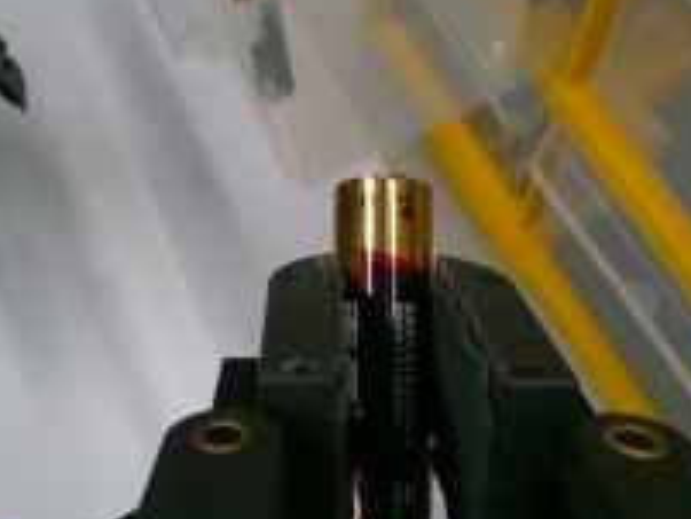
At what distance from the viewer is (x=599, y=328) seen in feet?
0.927

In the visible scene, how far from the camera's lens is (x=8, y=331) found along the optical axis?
0.329m

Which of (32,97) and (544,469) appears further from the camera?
(32,97)

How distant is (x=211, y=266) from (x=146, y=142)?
7.7cm

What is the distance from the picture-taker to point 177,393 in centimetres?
31.3

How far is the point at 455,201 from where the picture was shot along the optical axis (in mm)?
337

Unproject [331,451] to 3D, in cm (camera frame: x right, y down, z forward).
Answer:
(-0.1, 1.9, 7.4)

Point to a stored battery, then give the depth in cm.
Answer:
(262,18), 15.1 cm

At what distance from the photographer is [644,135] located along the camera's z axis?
0.203m

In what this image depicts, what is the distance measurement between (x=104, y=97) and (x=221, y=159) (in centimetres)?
7.5

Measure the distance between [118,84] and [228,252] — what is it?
4.53 inches

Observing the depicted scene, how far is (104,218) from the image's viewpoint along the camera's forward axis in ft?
1.144

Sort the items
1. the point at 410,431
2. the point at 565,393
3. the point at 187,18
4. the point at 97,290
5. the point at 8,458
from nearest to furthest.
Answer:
1. the point at 565,393
2. the point at 410,431
3. the point at 187,18
4. the point at 8,458
5. the point at 97,290

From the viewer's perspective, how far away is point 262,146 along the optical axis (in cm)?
35.8

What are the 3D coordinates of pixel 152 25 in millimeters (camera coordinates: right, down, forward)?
(-103, -124, 391)

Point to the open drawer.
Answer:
(407, 39)

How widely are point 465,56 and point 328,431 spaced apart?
143 mm

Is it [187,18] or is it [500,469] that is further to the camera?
[187,18]

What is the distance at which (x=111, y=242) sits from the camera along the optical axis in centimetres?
34.4

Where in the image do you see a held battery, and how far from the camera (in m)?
(383, 348), 0.098 m
